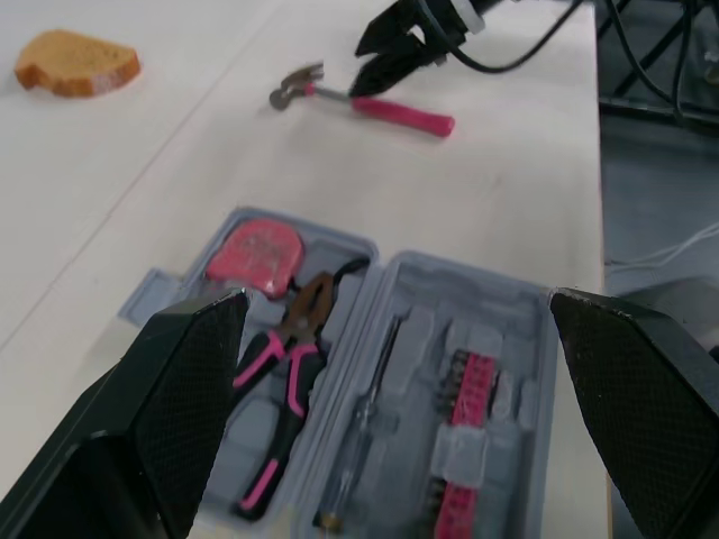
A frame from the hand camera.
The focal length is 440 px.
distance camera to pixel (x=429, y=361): 281 mm
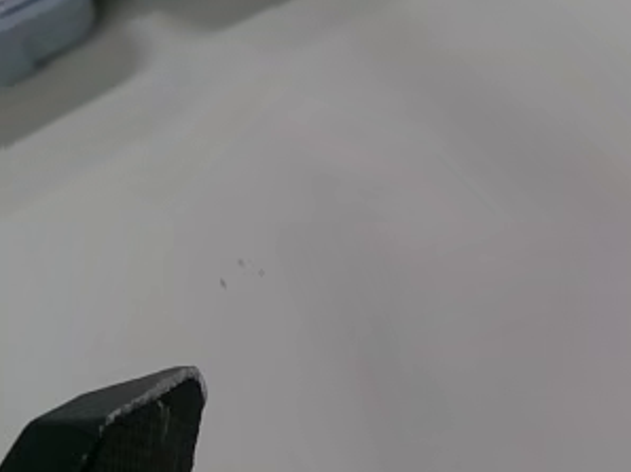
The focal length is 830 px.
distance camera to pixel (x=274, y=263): 218 mm
